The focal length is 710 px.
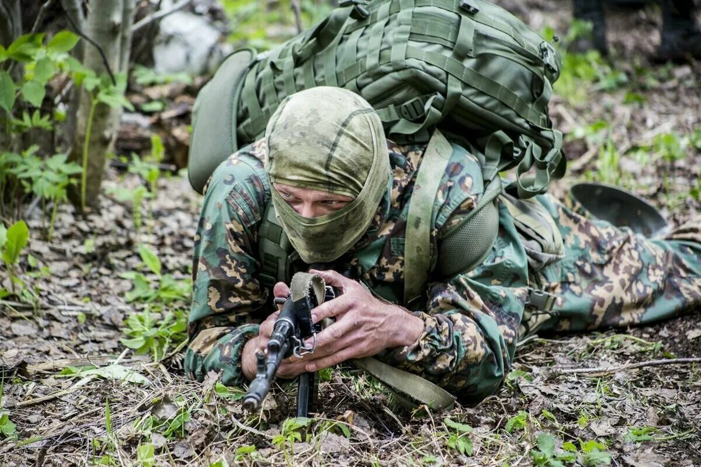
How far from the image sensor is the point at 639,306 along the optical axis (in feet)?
13.8

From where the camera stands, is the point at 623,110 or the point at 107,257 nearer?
the point at 107,257

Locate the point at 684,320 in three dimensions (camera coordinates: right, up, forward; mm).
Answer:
(1992, -518, 4215)

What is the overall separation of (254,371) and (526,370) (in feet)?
4.63

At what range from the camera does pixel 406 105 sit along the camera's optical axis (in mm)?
3225

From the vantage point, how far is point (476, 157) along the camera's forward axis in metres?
3.43

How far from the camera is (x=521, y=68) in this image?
129 inches

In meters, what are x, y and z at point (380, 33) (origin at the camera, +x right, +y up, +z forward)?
(0.14, 0.93, 3.27)

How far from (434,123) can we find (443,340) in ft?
3.19

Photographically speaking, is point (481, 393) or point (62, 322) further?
point (62, 322)

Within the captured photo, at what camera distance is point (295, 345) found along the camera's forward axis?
256 centimetres

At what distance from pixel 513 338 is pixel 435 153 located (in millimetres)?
932

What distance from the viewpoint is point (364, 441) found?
277cm

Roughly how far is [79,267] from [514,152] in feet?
9.25

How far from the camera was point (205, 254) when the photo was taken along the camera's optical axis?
3.11 meters

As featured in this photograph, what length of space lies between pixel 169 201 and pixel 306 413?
3296 mm

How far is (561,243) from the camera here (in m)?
3.89

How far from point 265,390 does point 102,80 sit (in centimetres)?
305

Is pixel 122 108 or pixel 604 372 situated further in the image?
pixel 122 108

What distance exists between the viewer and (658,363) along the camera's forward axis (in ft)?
11.2

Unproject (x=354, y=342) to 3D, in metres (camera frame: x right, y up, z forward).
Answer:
(0.02, -0.44, 2.84)

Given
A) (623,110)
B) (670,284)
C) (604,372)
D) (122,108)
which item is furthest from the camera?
(623,110)

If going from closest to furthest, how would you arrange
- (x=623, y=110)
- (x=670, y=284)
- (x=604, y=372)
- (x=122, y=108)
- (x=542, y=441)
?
(x=542, y=441) → (x=604, y=372) → (x=670, y=284) → (x=122, y=108) → (x=623, y=110)
